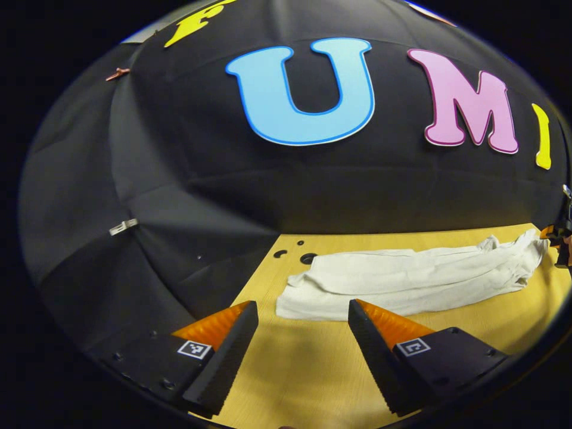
(1) Report the depth value at the surface at (440, 236).
Solution: 46.5 centimeters.
(2) What's nearer the camera in this picture, the surface at (361, 318) or the surface at (349, 246)?
Solution: The surface at (361, 318).
(3) Which is the more distant of the surface at (437, 228) and the surface at (422, 170)?
Solution: The surface at (437, 228).
(4) I'm wondering how far the surface at (361, 318) is from the surface at (422, 170).
Solution: 42.7 centimeters.
(5) How distant is the surface at (349, 246) from the surface at (218, 156)?
Solution: 48.4 centimeters.
(6) Does the gap between the lens and the surface at (207, 350) exceed 4 centimeters?
Solution: Yes.
(7) In this picture, how far from the camera is the surface at (218, 156)?
Solution: 48.3 centimeters.
